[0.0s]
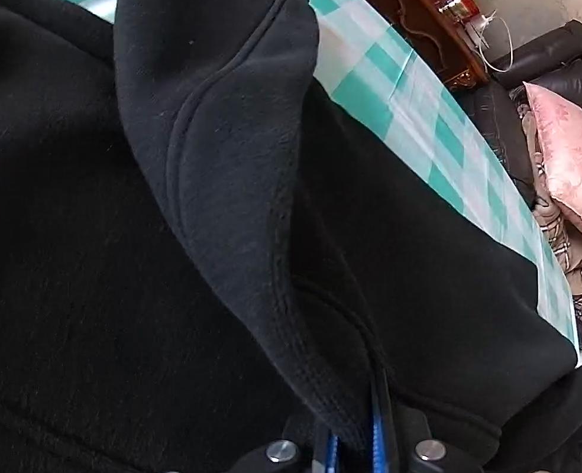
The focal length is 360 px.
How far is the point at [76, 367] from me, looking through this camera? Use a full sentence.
Measured from the camera, the point at [76, 367] is 11.1 centimetres away.
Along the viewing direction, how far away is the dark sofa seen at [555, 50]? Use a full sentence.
From the lens, the dark sofa seen at [555, 50] is about 87.0 centimetres away.
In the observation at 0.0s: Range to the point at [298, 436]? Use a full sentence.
The z-distance from the camera to the point at [298, 436] is 8.3 centimetres.
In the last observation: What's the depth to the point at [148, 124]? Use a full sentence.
The point at [148, 124] is at a depth of 14.3 centimetres.
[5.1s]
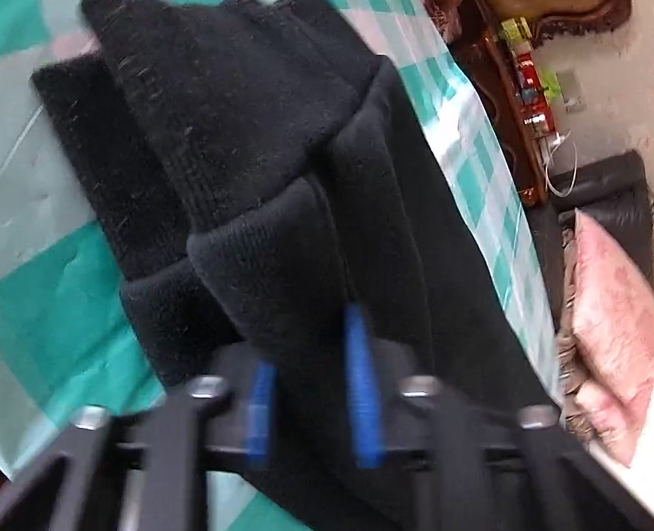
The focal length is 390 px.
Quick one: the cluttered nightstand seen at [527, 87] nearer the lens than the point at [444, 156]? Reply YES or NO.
NO.
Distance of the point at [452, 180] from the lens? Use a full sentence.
Measured from the camera, the point at [452, 180] is 36.1 centimetres away.
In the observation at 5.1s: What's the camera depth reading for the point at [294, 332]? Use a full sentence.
The point at [294, 332] is at a depth of 9.8 centimetres.
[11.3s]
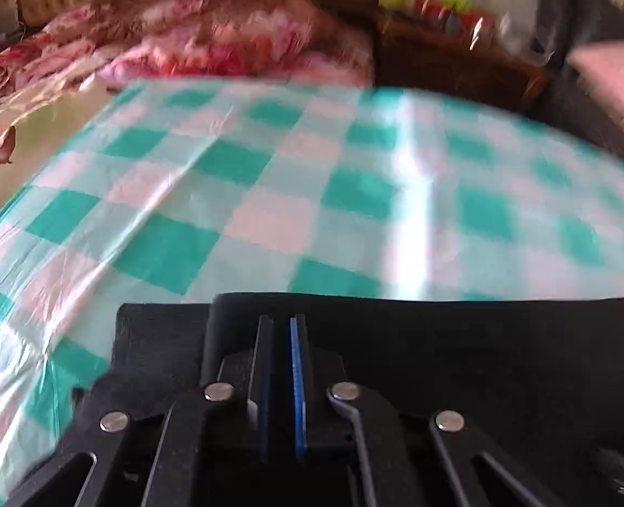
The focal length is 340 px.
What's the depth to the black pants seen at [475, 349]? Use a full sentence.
The black pants seen at [475, 349] lie at roughly 15.3 centimetres from the camera.
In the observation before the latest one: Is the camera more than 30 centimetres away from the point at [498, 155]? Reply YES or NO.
YES.
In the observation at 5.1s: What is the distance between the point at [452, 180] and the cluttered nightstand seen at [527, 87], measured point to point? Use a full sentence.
The point at [452, 180] and the cluttered nightstand seen at [527, 87] sit about 107.5 centimetres from each other.
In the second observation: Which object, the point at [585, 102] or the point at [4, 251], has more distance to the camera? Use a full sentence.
Checking the point at [585, 102] against the point at [4, 251], the farther from the camera turns out to be the point at [585, 102].
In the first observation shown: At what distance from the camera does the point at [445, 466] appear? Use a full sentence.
The camera depth at the point at [445, 466] is 6.1 centimetres.
